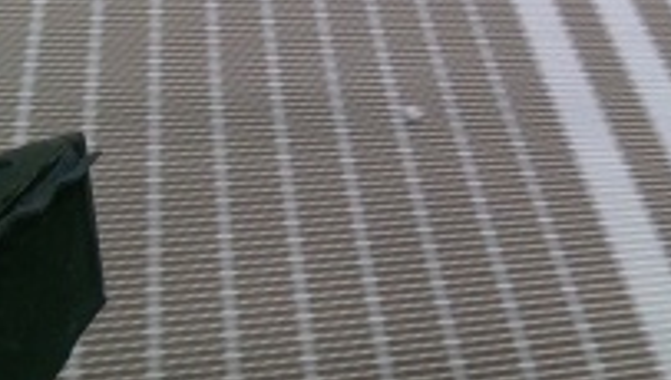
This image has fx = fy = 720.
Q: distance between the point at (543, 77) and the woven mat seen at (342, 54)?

48 millimetres

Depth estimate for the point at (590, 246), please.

143 millimetres

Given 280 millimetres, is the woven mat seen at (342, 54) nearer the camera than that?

yes

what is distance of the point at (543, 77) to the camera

166 millimetres

